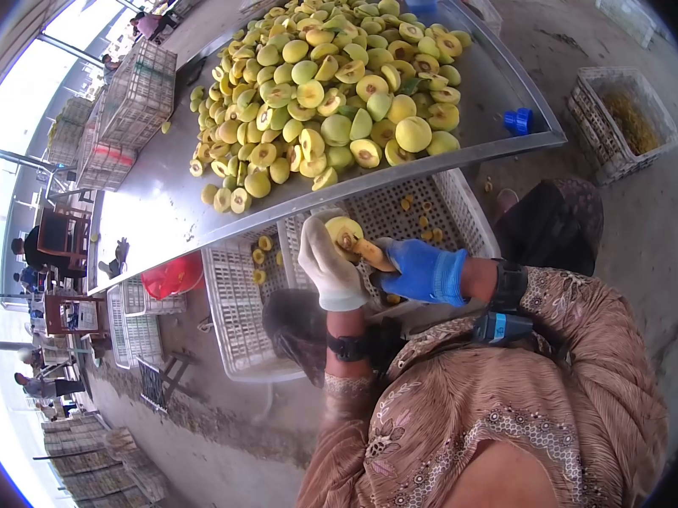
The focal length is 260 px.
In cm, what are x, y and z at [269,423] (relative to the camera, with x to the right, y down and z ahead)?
(-30.2, 73.7, 93.0)

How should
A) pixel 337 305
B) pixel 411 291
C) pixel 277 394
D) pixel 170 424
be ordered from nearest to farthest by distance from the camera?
pixel 411 291 < pixel 337 305 < pixel 277 394 < pixel 170 424

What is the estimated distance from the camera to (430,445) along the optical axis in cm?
18.4

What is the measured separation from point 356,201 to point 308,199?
448 mm

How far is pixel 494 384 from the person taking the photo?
8.02 inches

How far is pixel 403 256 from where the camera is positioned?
27.9 centimetres

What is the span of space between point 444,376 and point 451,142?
0.38 metres

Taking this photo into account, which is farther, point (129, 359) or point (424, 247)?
point (129, 359)

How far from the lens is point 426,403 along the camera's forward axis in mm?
243

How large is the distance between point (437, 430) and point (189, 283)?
1048mm

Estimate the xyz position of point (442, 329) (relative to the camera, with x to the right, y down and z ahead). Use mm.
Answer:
(168, 123, 389)

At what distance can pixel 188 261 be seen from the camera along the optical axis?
0.93 metres

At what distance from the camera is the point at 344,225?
1.015 feet

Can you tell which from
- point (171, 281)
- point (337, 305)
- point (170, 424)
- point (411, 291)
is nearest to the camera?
point (411, 291)

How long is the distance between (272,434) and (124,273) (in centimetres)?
94.6

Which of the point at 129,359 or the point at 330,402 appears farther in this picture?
the point at 129,359

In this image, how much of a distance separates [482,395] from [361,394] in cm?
16.9

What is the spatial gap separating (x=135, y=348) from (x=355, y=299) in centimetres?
147.2

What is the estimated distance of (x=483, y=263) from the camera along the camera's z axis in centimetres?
25.0

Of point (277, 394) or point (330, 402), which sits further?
point (277, 394)

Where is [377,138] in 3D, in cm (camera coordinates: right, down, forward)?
(7.1, -21.4, 44.7)

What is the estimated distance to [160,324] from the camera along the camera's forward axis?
1.27 meters

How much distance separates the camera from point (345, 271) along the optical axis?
28.9cm
